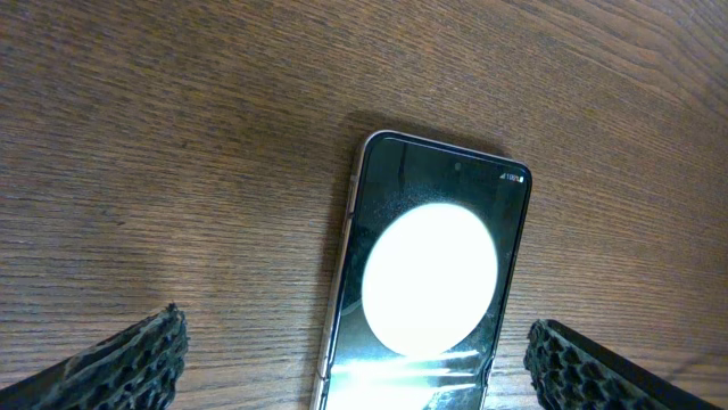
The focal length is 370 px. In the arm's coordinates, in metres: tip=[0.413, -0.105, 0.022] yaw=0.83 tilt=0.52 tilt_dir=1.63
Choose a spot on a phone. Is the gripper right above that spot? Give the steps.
Phone: at (438, 194)
Where the gripper would land: (331, 303)
Gap right in the image: about 0.037 m
Gap up in the image: about 0.035 m
Image right, in the arm's axes = (cos(yaw), sin(yaw)) = (cos(0.83), sin(0.83)) = (0.675, 0.738)
Image up, in the arm's axes = (-sin(yaw), cos(yaw)) = (-0.738, 0.675)
Move = gap right * image right + gap up * image up = 0.037 * (0.675, 0.738) + 0.035 * (-0.738, 0.675) = (-0.001, 0.051) m
Target = tip + move = (0.413, -0.105) + (-0.001, 0.051) = (0.412, -0.054) m
Distance to move = sqrt((-0.001)^2 + 0.051^2) = 0.051 m
Lined up (within 0.02 m)? 0.051 >= 0.02, so no
